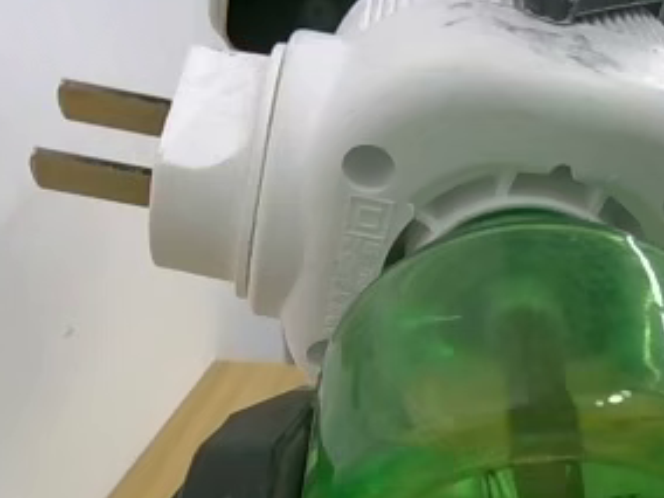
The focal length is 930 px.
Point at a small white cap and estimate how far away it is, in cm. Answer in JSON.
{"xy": [206, 176], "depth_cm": 10.3}
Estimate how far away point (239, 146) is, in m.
0.10
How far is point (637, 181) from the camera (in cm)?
10.1
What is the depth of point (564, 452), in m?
0.07
